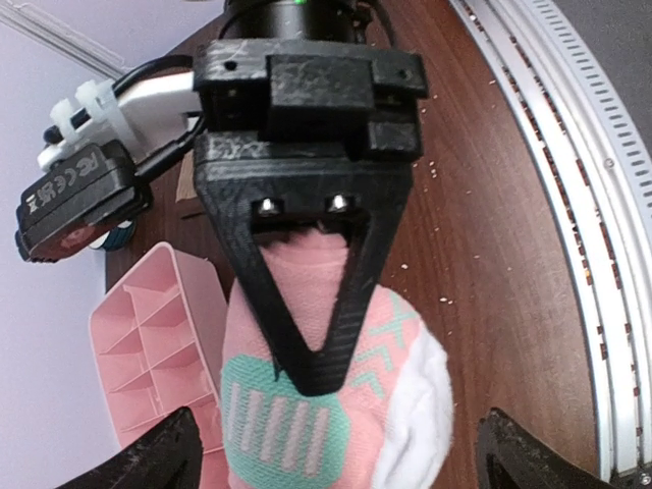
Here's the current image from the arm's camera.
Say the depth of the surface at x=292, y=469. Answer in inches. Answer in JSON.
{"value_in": 3.7}

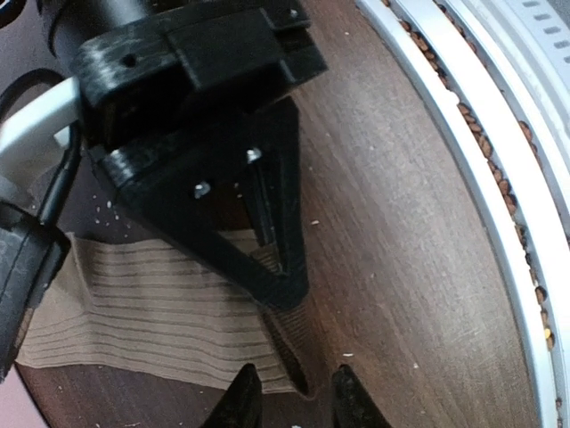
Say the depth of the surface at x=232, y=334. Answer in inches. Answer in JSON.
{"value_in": 5.5}

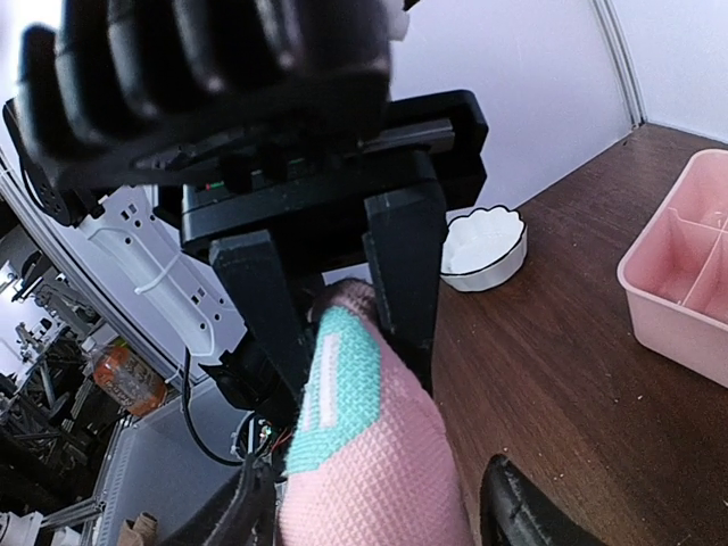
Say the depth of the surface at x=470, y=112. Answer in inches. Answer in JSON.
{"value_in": 3.9}

